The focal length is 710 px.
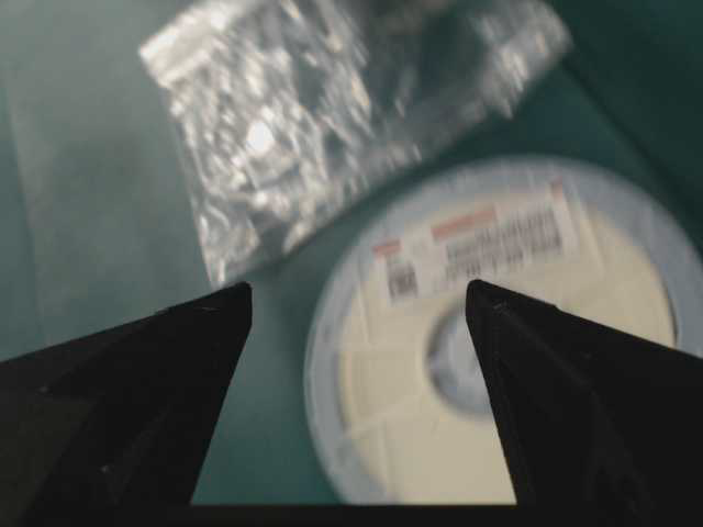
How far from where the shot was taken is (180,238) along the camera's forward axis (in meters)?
0.408

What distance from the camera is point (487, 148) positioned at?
34.1 centimetres

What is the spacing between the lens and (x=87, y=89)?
49.8 cm

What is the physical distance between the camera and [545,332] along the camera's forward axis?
0.354ft

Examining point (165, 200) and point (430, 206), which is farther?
point (165, 200)

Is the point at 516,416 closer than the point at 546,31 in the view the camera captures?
Yes

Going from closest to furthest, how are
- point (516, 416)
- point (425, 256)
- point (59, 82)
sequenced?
point (516, 416), point (425, 256), point (59, 82)

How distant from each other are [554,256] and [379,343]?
3.34 inches

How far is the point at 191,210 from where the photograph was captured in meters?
0.412

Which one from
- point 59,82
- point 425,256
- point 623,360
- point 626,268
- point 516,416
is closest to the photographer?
point 623,360

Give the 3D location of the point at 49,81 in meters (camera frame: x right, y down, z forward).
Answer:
(-0.218, -0.141, 0.523)

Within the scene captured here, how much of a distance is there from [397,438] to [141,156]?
0.833ft

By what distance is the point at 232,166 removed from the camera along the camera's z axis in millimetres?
408

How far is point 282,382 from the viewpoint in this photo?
345 mm

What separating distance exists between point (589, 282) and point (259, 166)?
193 millimetres

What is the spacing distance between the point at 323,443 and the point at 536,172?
0.153 meters

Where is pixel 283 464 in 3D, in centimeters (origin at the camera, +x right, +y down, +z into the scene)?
(-2.9, 8.8, 32.7)

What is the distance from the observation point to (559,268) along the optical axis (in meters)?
0.299

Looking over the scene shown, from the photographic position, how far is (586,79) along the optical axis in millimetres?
330

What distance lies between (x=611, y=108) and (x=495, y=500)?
0.586 feet

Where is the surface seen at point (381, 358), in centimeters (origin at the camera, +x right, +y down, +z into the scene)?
(1.5, 3.8, 31.8)

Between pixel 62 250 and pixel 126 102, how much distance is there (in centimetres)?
10.8

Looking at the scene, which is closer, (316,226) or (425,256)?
(425,256)
